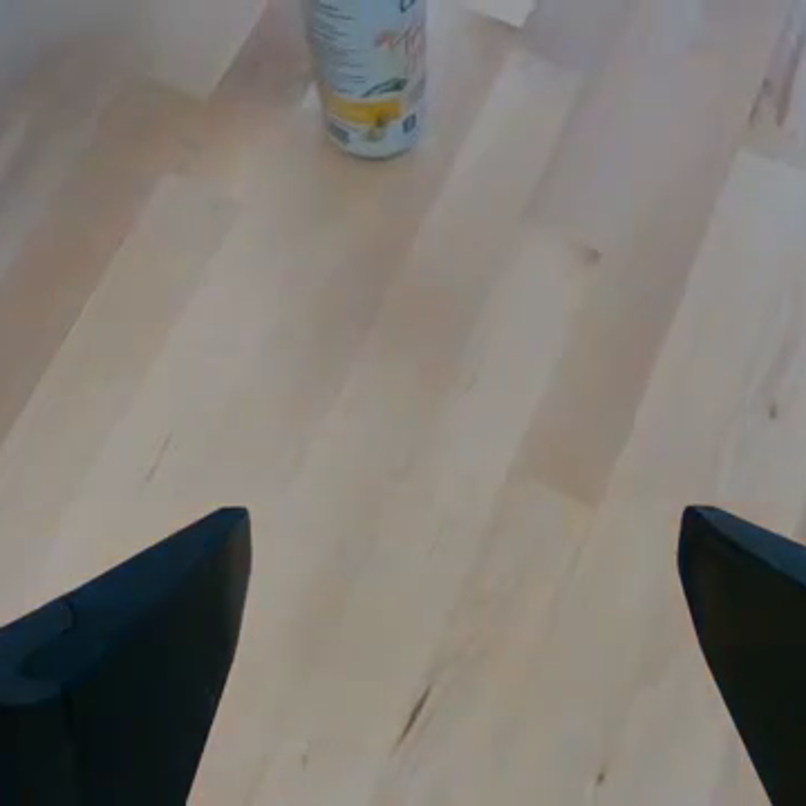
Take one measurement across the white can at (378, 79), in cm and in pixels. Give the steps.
Actual size ≈ 5.1 cm
Endpoints: (319, 79), (424, 79)
Apparent size = 424 - 319 = 105 px
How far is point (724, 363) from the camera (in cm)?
37.5
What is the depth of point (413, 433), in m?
0.36
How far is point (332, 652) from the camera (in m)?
0.34
